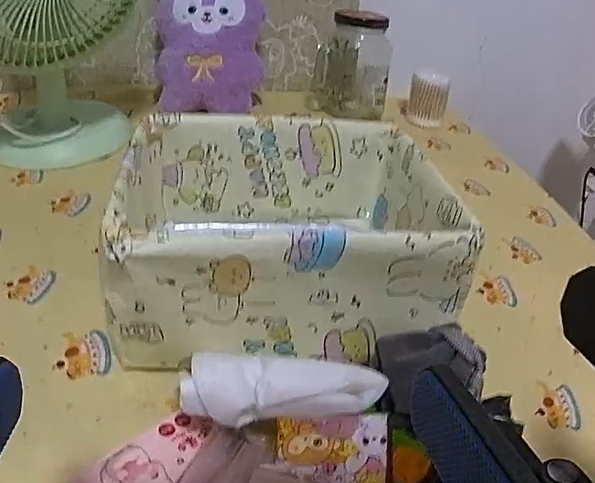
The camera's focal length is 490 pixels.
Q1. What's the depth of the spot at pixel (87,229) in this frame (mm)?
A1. 381

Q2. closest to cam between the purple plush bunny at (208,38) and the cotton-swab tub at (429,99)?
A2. purple plush bunny

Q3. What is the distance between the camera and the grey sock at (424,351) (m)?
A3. 0.234

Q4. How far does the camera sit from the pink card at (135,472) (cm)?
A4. 20.7

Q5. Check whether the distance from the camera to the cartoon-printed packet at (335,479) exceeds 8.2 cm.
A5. Yes

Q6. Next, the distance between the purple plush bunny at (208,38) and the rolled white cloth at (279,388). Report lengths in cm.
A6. 47.9

